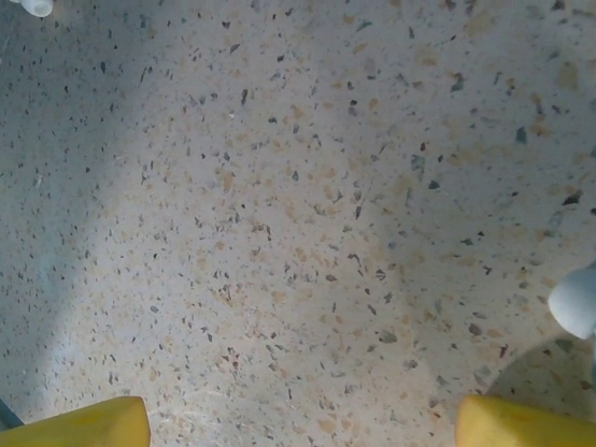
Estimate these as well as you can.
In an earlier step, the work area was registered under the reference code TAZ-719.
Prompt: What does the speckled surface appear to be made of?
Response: The surface appears to be made of terrazzo or a similar material with embedded stone chips.

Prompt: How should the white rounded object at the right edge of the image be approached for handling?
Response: The camera should first be moved to bring the whole object into view, after which it should be grasped gently.

Prompt: So is the spot located at (595, 306) left of the fingers, or right of them? Tell me briefly.
Response: Easy: right.

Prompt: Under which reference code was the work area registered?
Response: The work area was registered under the reference code TAZ-719.

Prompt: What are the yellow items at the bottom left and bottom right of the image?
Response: They appear to be the fingers of the gripper to which the camera is attached.

